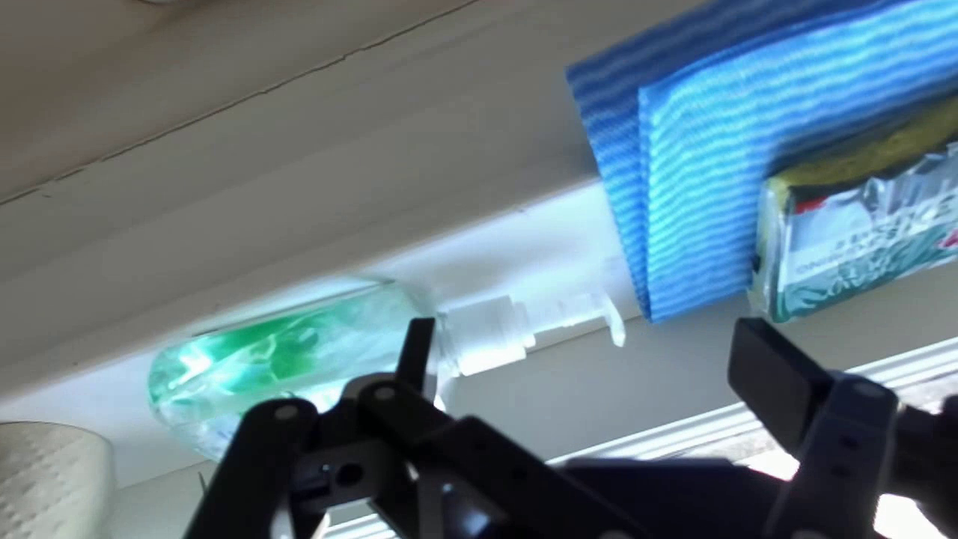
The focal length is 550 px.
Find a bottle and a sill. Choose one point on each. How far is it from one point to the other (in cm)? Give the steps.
Bottle: pixel (291, 348), depth ≈ 21.1 cm
Sill: pixel (550, 231), depth ≈ 21.0 cm
Gap across the image ≈ 10.9 cm
Depth gap = 21.1 − 21.0 = 0.1 cm
Total distance = √(gap across the image² + depth gap²) = √(10.9² + 0.1²) = 10.9 cm
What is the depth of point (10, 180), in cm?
35.8
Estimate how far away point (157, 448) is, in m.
0.283
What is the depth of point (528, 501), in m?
0.078
